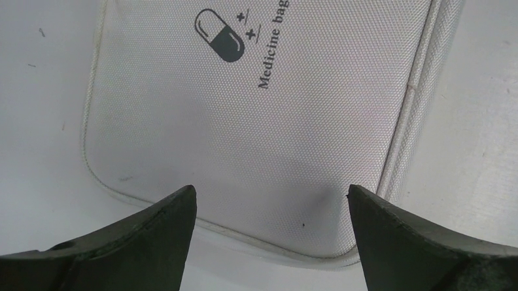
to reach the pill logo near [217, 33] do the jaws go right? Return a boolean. false
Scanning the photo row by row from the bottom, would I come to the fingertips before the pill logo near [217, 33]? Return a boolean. true
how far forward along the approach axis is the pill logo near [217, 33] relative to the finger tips 0.089 metres
